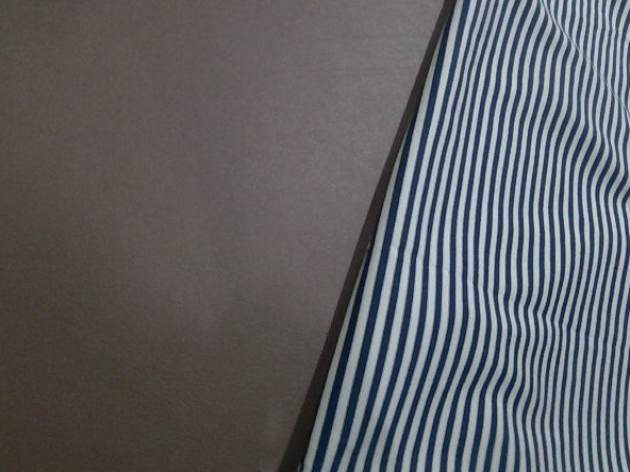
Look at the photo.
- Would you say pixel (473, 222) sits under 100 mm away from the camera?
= No.
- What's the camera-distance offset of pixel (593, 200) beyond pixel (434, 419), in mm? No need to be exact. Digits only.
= 65
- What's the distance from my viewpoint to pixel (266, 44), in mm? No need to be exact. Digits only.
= 182
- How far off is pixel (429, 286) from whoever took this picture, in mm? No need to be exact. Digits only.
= 188
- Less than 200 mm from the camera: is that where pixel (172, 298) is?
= Yes.
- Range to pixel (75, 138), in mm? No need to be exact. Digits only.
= 148
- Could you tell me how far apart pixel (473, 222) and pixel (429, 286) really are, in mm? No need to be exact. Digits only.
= 38
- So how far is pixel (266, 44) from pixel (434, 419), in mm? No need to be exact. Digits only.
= 151
